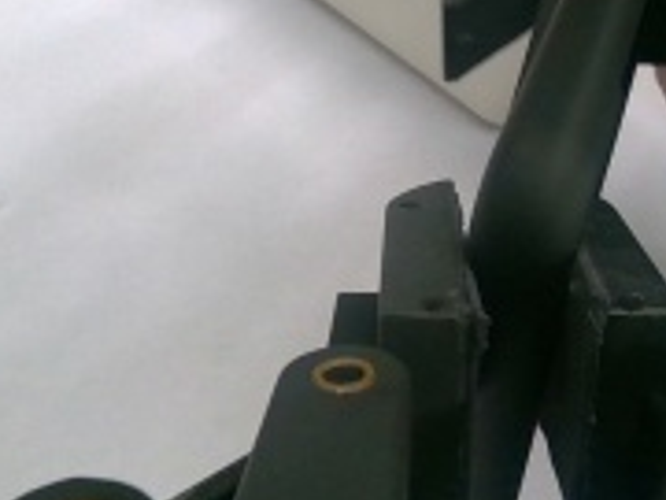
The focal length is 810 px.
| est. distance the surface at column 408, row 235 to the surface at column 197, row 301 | 18 cm |
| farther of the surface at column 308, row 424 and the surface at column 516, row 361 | the surface at column 516, row 361 |
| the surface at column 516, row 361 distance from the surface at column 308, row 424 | 3 cm |
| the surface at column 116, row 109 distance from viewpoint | 29 cm |
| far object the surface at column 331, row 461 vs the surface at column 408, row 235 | the surface at column 408, row 235 |
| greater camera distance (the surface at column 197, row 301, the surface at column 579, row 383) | the surface at column 197, row 301 |
